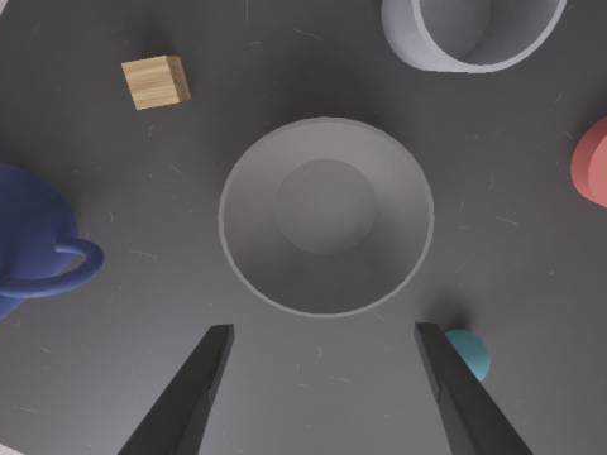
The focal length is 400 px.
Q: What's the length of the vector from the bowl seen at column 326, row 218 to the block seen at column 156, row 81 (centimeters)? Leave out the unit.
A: 13.5
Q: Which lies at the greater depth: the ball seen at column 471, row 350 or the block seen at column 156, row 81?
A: ball
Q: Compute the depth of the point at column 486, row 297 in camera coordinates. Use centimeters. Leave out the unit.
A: 30.8
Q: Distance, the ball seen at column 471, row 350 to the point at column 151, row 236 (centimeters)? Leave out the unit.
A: 24.8
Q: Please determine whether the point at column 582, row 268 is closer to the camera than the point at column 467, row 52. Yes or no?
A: No.
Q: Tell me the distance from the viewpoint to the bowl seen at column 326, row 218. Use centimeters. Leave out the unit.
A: 28.1
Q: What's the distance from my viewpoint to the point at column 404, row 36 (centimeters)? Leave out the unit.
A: 19.7
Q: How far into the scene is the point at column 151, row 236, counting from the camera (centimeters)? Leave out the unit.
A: 29.4
